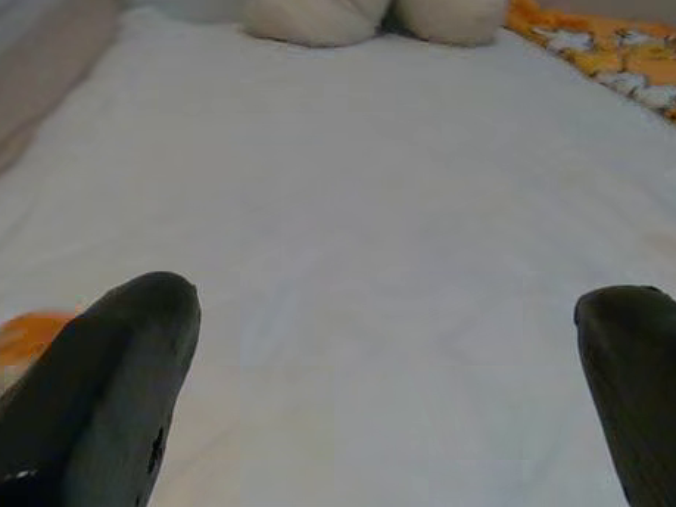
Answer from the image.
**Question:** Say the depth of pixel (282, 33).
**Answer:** I'd estimate 37.3 in.

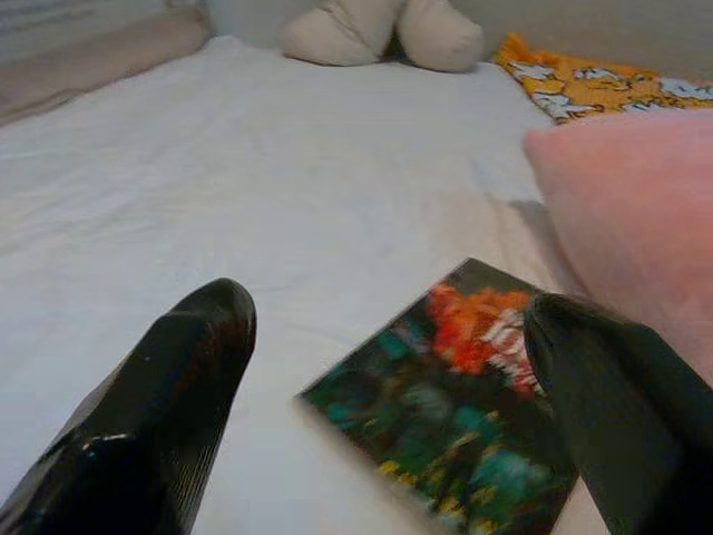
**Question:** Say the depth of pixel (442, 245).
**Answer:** I'd estimate 16.3 in.

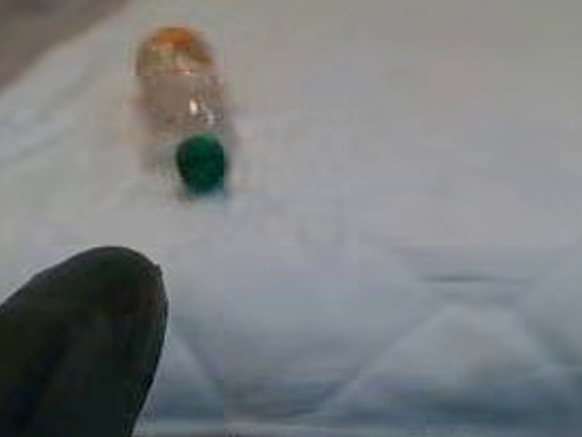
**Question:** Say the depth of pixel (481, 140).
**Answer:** I'd estimate 22.4 in.

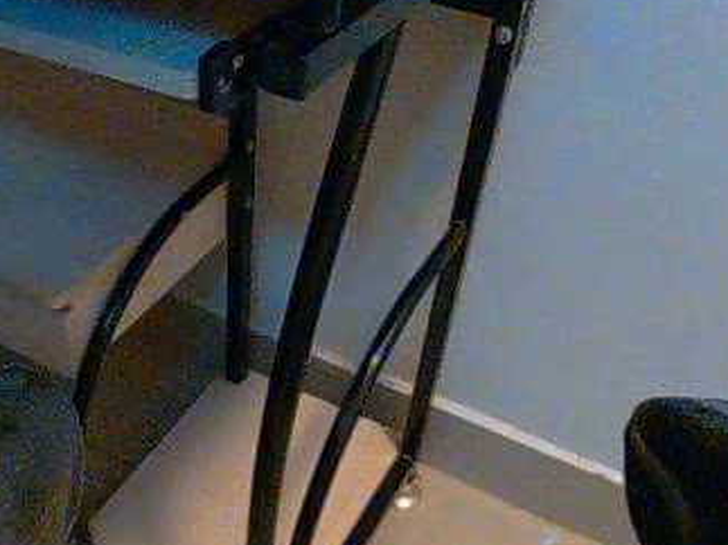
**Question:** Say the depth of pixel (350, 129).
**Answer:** I'd estimate 19.2 in.

